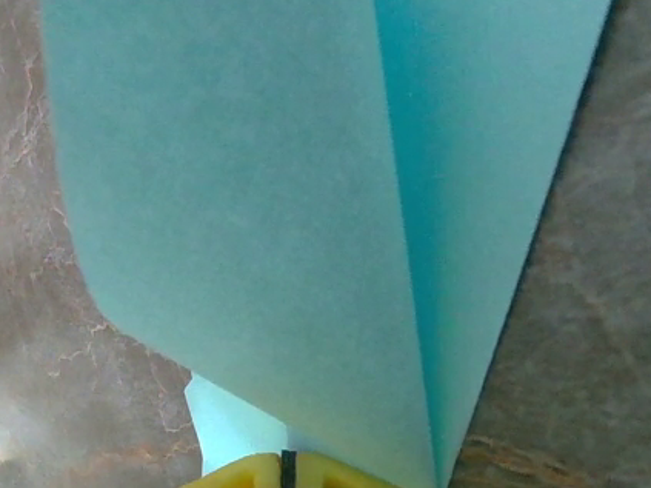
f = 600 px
Q: For this image, determine the depth of the spot at (233,345). (in centimetres) Leave out the unit.
A: 8
Q: Which lies at a shorter distance from the camera: the spot at (247,368) or the spot at (143,359)?
A: spot at (247,368)
Q: Need depth of the spot at (236,474) from the camera. (in centimetres) Leave out the unit.
A: 8
Q: Give me the range from the camera to the spot at (367,43). (in centimetres) Leave out the unit.
A: 6
